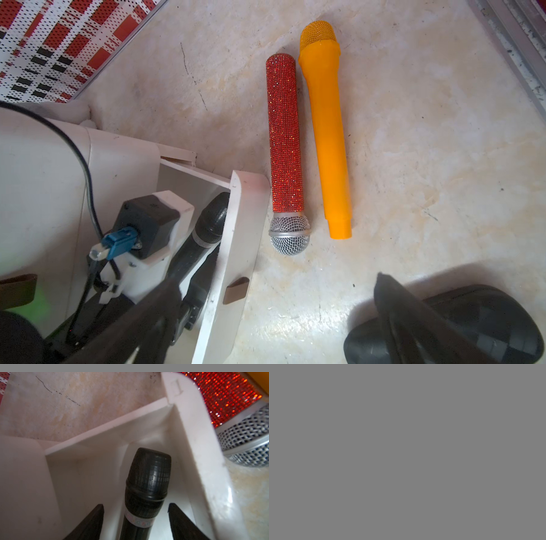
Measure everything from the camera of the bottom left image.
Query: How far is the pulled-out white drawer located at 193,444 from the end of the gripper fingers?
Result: 7.7 centimeters
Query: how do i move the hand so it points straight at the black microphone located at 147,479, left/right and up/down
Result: 1.0 centimeters right and 3.3 centimeters up
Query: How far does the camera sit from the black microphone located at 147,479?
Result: 8.2 centimeters
